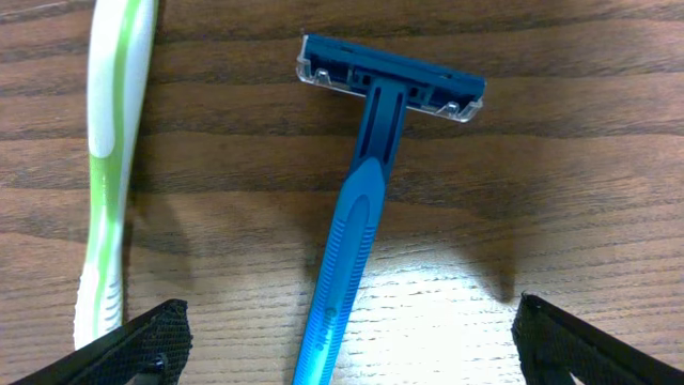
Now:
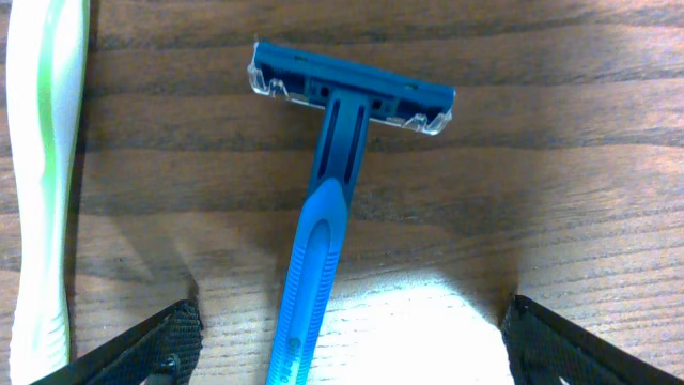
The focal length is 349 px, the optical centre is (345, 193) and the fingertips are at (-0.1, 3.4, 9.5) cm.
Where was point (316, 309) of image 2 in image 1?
[353, 280]
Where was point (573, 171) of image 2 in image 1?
[596, 159]
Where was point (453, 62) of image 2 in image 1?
[484, 55]
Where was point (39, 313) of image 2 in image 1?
[99, 281]
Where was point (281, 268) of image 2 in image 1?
[317, 246]
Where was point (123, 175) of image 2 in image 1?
[177, 156]
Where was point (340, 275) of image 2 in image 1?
[373, 252]
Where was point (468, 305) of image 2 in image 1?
[491, 286]
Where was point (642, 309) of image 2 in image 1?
[662, 296]
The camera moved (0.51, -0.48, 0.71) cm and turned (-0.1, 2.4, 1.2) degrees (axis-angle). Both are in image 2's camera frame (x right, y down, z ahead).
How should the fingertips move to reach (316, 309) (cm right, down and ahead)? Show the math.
Same point in image 1: (353, 280)
Lens distortion: small
Corrected for the turn = (353, 280) rotated by (0.1, -2.4, -1.2) degrees = (340, 279)
Disparity in y = 279 - 309 = -30 px
Pixels from centre = 279 - 193 = 86 px
Depth = (focal length · move down - pixels from centre · move ahead) / disparity = (349 · (-0.48) - 86 · 0.71) / (-30) = (-167.52 - 61.06) / (-30) = -228.58 / (-30) = 7.6 cm
Right of the camera = (x - centre x) · depth / focal length = (316 - 345) · 7.6 / 349 = -0.6 cm
Down from the camera = (y - centre y) · depth / focal length = (309 - 193) · 7.6 / 349 = 2.5 cm
Offset = (right, down, depth) - fingertips = (-0.6, 2.5, 7.6) - (-0.1, 3.4, 9.5) = (-0.5, -0.9, -1.9) cm
Is that point where the fingertips would close? maybe
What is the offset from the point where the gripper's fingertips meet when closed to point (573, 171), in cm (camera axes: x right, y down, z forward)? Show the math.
Same point in image 1: (596, 159)
Lens distortion: small
Corrected for the turn = (596, 159) rotated by (0.1, -2.4, -1.2) degrees = (574, 154)
Disparity in y = 154 - 171 = -17 px
Pixels from centre = 154 - 193 = -39 px
Depth = (focal length · move down - pixels from centre · move ahead) / disparity = (349 · (-0.48) - (-39) · 0.71) / (-17) = (-167.52 - (-27.69)) / (-17) = -139.83 / (-17) = 8.2 cm
Right of the camera = (x - centre x) · depth / focal length = (573 - 345) · 8.2 / 349 = 5.4 cm
Down from the camera = (y - centre y) · depth / focal length = (171 - 193) · 8.2 / 349 = -0.5 cm
Offset = (right, down, depth) - fingertips = (5.4, -0.5, 8.2) - (-0.1, 3.4, 9.5) = (5.5, -3.9, -1.3) cm
Is that point where the fingertips would close? no
